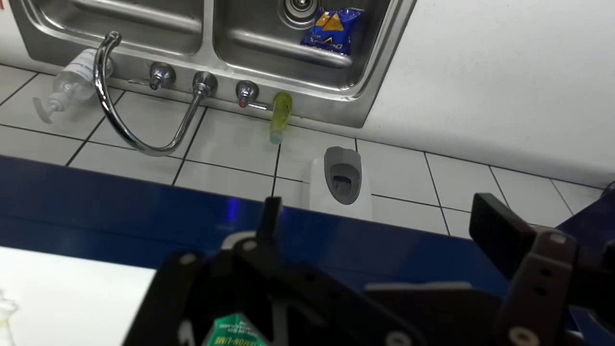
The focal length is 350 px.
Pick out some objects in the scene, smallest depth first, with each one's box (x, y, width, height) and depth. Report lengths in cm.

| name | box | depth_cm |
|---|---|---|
| white gray soap dispenser | [302, 147, 71, 74] | 70.3 |
| clear pump bottle | [33, 49, 79, 75] | 72.5 |
| blue snack bag | [301, 8, 62, 47] | 83.0 |
| chrome faucet | [94, 31, 123, 126] | 84.7 |
| yellow-green bottle | [270, 91, 22, 54] | 86.8 |
| stainless steel sink | [10, 0, 406, 127] | 88.3 |

